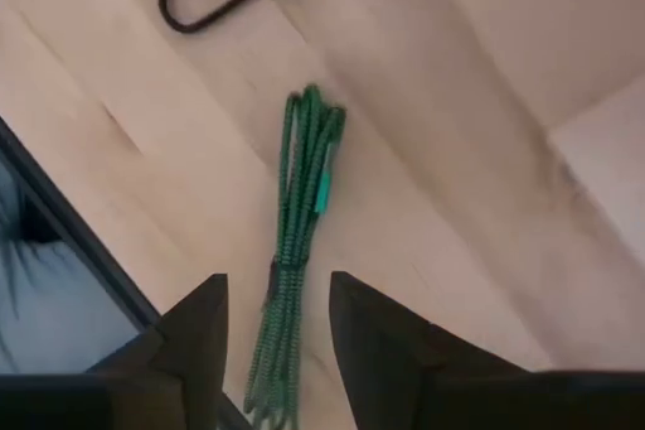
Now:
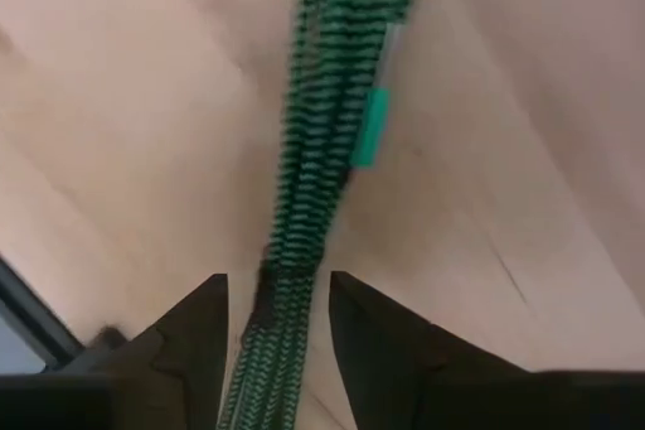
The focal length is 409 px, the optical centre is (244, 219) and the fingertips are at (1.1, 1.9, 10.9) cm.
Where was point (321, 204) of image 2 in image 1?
[301, 231]
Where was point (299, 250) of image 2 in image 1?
[291, 255]
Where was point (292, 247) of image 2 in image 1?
[287, 253]
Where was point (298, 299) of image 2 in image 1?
[293, 283]
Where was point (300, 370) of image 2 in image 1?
[297, 337]
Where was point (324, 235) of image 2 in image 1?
[306, 247]
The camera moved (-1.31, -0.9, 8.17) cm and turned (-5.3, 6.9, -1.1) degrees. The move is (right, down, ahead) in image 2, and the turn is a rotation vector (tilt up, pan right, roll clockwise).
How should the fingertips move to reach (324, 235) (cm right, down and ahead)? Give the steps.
Match in image 1: (306, 247)
Lens distortion: small
Without the rotation = (306, 247) rotated by (5.3, -6.9, 1.1) degrees = (256, 210)
Disparity in x = 256 - 324 = -68 px
Pixels from centre = 256 - 244 = 12 px
Depth = (focal length * move right - pixels from centre * move ahead) / disparity = (409 * (-1.31) - 12 * 8.17) / (-68) = (-535.79 - 98.04) / (-68) = -633.83 / (-68) = 9.3 cm
Right of the camera = (x - centre x) * depth / focal length = (324 - 244) * 9.3 / 409 = 1.8 cm
Down from the camera = (y - centre y) * depth / focal length = (235 - 219) * 9.3 / 409 = 0.4 cm
From the fingertips = (right, down, depth) - fingertips = (1.8, 0.4, 9.3) - (1.1, 1.9, 10.9) = (0.7, -1.5, -1.6) cm
Is that point where the fingertips would close? no
